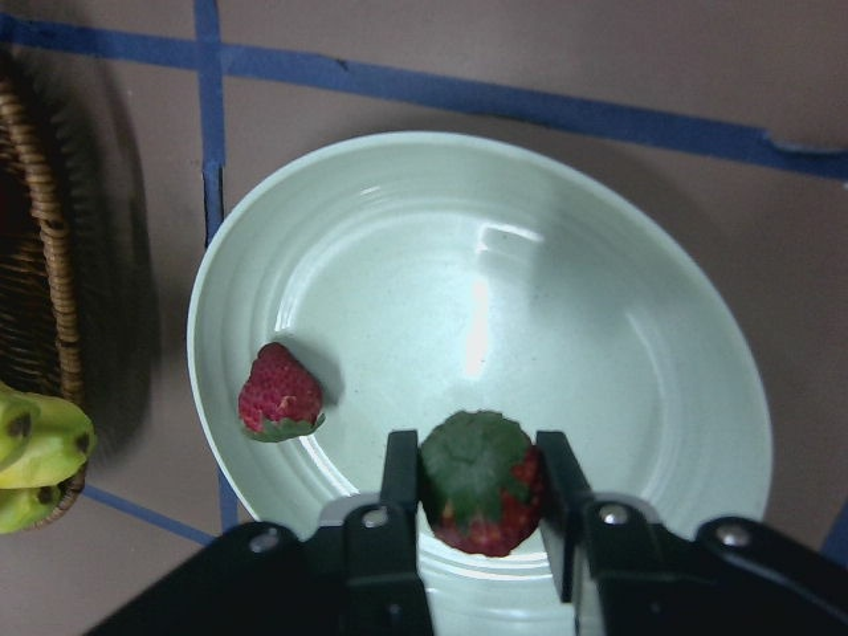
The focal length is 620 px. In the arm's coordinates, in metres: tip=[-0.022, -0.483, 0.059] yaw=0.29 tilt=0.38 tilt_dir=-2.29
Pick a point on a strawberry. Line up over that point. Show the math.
Strawberry: at (480, 480)
Going straight down, the gripper lands at: (479, 467)
Gap right in the image ≈ 0.007 m
Gap up in the image ≈ 0.018 m (measured parallel to the ground, though from here the point appears below the landing spot)
Image right, in the arm's axes = (cos(yaw), sin(yaw)) = (cos(0.29), sin(0.29)) = (0.958, 0.286)
Image up, in the arm's axes = (-sin(yaw), cos(yaw)) = (-0.286, 0.958)
Move = gap right × image right + gap up × image up = 0.007 × (0.958, 0.286) + 0.018 × (-0.286, 0.958) = (0.002, 0.019) m
Goal = tip + move = (-0.022, -0.483) + (0.002, 0.019) = (-0.020, -0.464) m
Distance to move = √(0.002² + 0.019²) = 0.019 m
Lined up before the move (within 0.02 m)? 0.019 < 0.02, so yes
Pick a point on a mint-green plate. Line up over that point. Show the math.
Mint-green plate: at (623, 331)
Going straight down, the gripper lands at: (479, 467)
Gap right in the image ≈ 0.030 m
Gap up in the image ≈ 0.019 m
Image right, in the arm's axes = (cos(yaw), sin(yaw)) = (cos(0.29), sin(0.29)) = (0.958, 0.286)
Image up, in the arm's axes = (-sin(yaw), cos(yaw)) = (-0.286, 0.958)
Move = gap right × image right + gap up × image up = 0.030 × (0.958, 0.286) + 0.019 × (-0.286, 0.958) = (0.023, 0.027) m
Goal = tip + move = (-0.022, -0.483) + (0.023, 0.027) = (0.001, -0.456) m
Distance to move = √(0.023² + 0.027²) = 0.035 m
Lined up before the move (within 0.02 m)? 0.035 ≥ 0.02, so no
